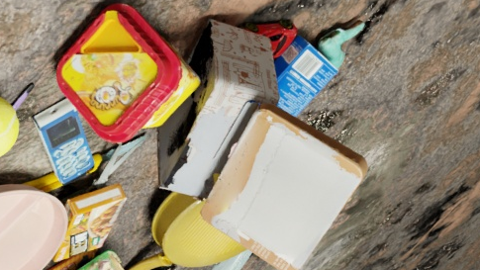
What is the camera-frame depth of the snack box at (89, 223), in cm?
119.0
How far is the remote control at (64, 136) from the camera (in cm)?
104.4
